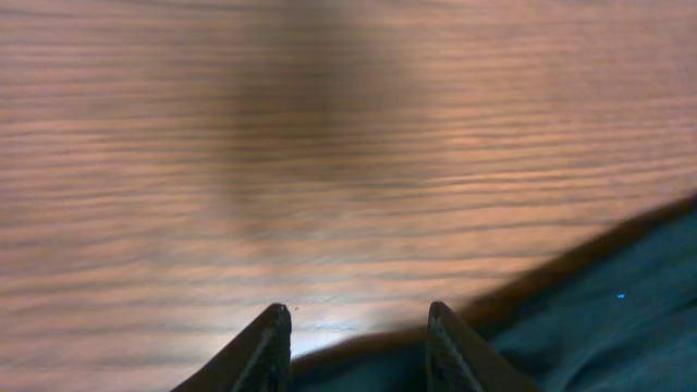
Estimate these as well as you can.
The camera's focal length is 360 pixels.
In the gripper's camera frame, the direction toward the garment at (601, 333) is down.
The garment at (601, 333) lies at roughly 20.8cm from the camera.
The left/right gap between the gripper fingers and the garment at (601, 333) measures 14.9cm to the right.
